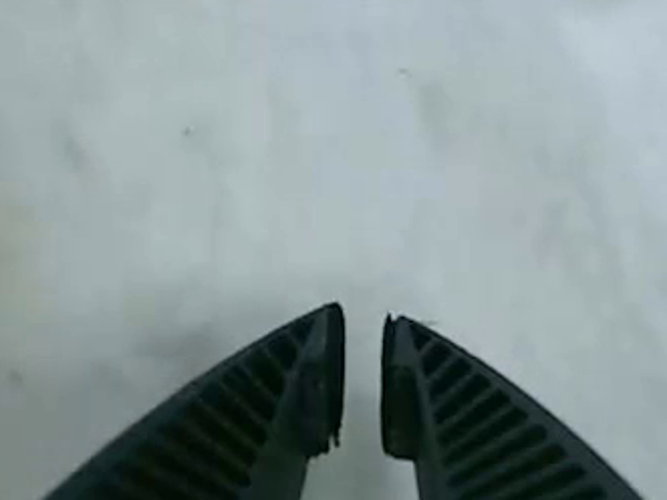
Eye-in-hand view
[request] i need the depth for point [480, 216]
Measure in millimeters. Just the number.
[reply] 177
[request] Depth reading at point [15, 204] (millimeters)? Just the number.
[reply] 178
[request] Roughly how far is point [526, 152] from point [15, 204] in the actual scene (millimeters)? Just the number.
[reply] 99
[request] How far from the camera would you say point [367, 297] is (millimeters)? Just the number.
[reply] 175
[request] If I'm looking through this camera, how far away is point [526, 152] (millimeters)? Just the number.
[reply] 177
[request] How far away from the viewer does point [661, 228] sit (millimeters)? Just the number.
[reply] 177
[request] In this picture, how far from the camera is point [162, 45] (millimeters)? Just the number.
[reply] 178
